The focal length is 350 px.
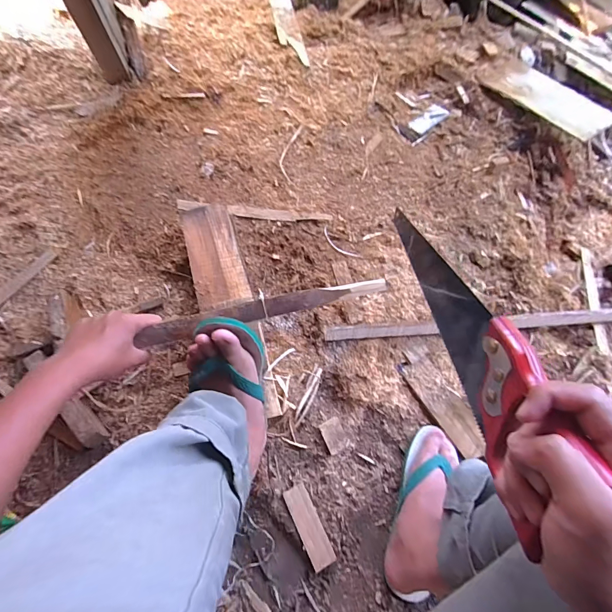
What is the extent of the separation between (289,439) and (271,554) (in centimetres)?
17.9

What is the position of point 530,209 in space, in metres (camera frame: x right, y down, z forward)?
(0.486, -0.209, 0.758)

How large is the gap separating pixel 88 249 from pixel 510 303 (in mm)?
846

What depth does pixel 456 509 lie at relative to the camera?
1.492ft

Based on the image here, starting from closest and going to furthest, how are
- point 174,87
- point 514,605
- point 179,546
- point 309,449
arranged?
point 179,546, point 514,605, point 309,449, point 174,87

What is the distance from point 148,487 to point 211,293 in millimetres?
397

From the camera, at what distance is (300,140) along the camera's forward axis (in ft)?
2.548

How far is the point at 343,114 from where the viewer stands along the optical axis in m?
0.803

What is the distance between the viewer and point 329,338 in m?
0.634

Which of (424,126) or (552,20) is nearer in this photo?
(424,126)

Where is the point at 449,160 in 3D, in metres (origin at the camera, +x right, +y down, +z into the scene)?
(0.318, -0.323, 0.779)

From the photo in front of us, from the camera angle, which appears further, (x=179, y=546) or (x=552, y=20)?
(x=552, y=20)

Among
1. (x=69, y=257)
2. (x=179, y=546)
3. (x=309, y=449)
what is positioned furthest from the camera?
(x=69, y=257)

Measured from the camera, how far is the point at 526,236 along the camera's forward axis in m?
0.726

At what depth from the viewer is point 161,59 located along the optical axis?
777mm

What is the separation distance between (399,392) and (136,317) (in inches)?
18.18

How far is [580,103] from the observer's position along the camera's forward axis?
29.30 inches

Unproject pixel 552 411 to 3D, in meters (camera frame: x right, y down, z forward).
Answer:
(0.154, 0.066, 0.218)

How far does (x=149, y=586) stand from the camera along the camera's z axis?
186 mm

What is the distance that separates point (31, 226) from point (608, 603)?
94.4 centimetres

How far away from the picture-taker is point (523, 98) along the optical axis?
2.518 ft

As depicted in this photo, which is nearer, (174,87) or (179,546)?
(179,546)

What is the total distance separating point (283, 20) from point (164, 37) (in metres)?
0.285
